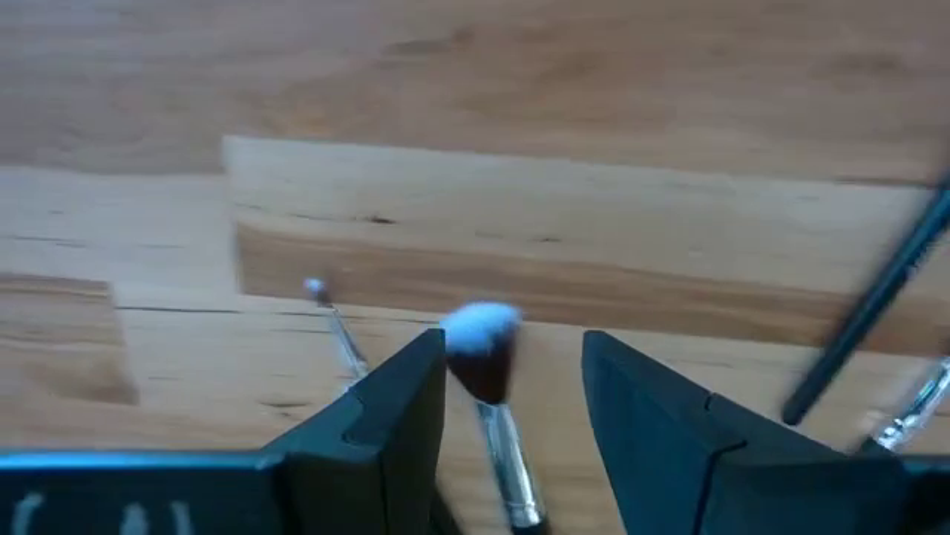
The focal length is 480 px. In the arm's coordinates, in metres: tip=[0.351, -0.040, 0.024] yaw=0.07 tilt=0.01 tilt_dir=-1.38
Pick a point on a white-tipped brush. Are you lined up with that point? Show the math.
White-tipped brush: pixel (481, 335)
Spot straight below the gripper: (516, 312)
Error right in the picture: about -0.008 m
Error up in the picture: about -0.006 m
Picture right, in the arm's axes = (cos(yaw), sin(yaw)) = (cos(0.07), sin(0.07)) = (0.998, 0.070)
Picture up, in the arm's axes = (-sin(yaw), cos(yaw)) = (-0.070, 0.998)
Move = error right * picture right + error up * picture up = -0.008 * (0.998, 0.070) + (-0.006) * (-0.070, 0.998) = (-0.008, -0.007) m
Goal = tip + move = (0.351, -0.040) + (-0.008, -0.007) = (0.343, -0.047) m
Distance to move = sqrt((-0.008)^2 + (-0.007)^2) = 0.011 m
Lined up (within 0.02 m)? 0.011 < 0.02, so yes
